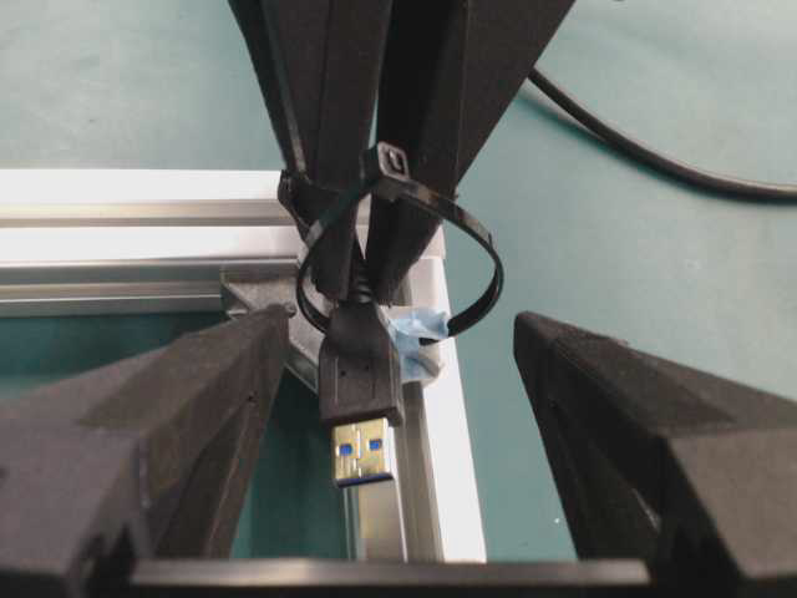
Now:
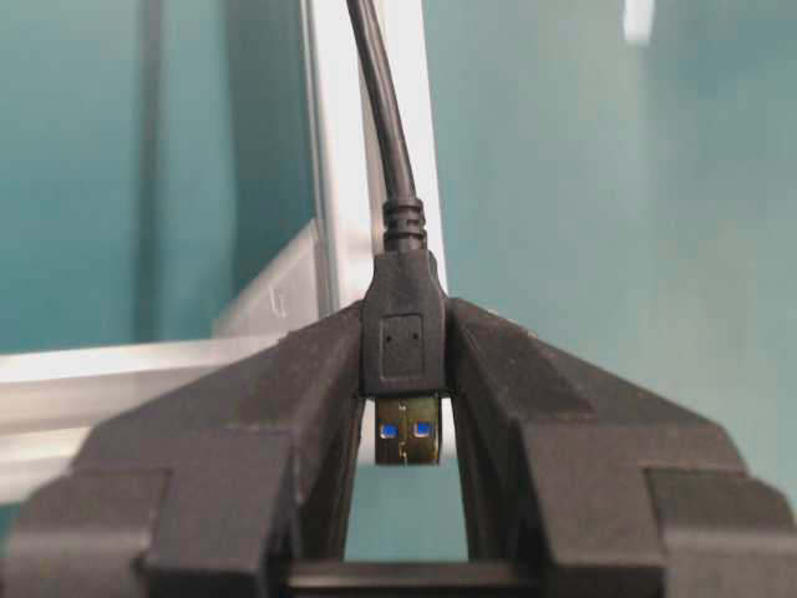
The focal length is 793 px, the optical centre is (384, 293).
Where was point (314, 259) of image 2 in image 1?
out of view
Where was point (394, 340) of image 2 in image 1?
moved
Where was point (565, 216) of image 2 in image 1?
out of view
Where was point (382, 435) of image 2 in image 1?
moved
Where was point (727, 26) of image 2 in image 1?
out of view
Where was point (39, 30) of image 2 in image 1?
out of view
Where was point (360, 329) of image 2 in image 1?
moved
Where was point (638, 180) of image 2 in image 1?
out of view
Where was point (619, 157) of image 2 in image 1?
out of view
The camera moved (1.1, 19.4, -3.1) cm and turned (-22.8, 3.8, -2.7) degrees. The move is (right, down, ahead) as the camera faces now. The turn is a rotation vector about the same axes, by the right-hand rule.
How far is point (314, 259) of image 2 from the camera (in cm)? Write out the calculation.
Match in image 1: out of view, so can't triangulate
Estimated depth ≈ 21.0 cm
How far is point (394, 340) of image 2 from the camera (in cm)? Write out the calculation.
Match in image 1: it moved, so can't triangulate
Estimated depth ≈ 12.6 cm
